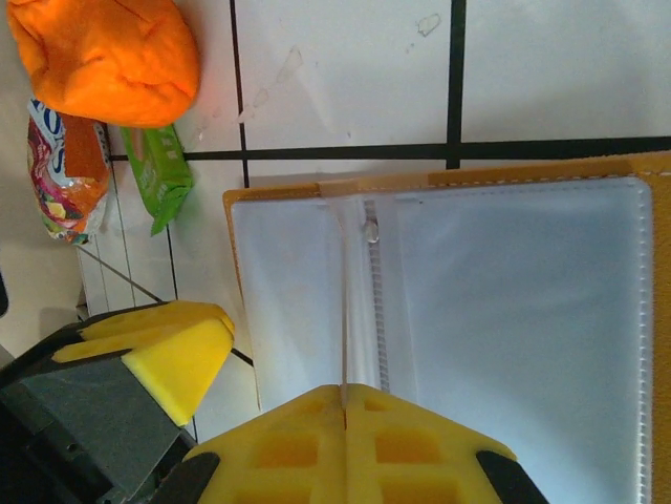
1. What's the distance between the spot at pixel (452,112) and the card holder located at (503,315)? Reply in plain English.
The distance is about 1.9 inches.
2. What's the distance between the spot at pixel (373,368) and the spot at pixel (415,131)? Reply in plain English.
The distance is about 2.7 inches.
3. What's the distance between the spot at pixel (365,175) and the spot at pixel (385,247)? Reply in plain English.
The distance is about 1.0 inches.
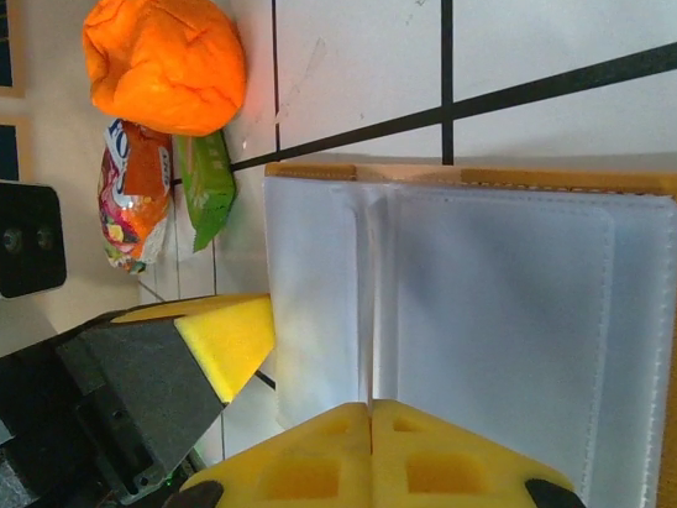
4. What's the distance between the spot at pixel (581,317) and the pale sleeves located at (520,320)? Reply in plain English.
The distance is about 0.5 inches.
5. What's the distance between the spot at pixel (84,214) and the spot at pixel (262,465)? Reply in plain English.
The distance is about 24.6 inches.
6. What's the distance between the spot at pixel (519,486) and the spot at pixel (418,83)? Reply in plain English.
The distance is about 3.7 inches.
